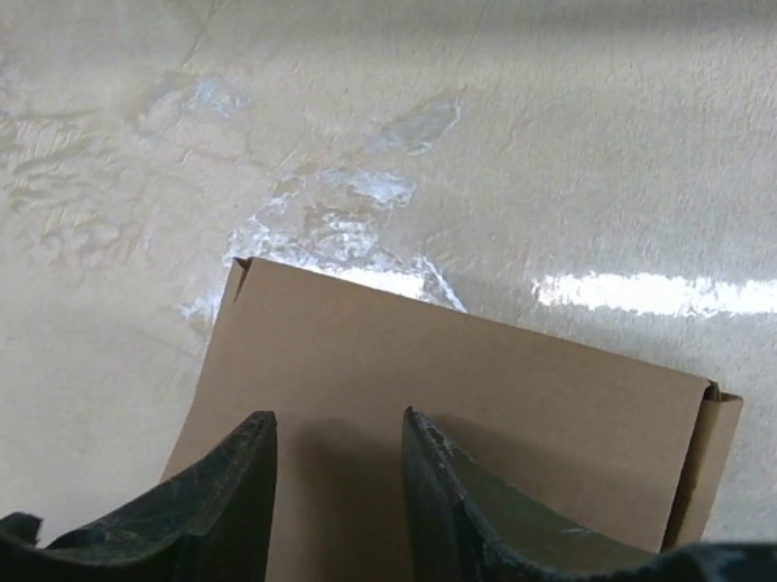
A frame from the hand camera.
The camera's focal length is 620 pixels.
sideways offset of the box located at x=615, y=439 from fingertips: Right by 6.3 cm.
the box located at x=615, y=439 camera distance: 13.6 cm.
